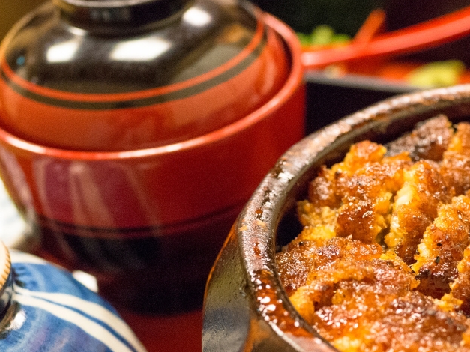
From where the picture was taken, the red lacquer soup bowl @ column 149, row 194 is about 38.8 centimeters away.
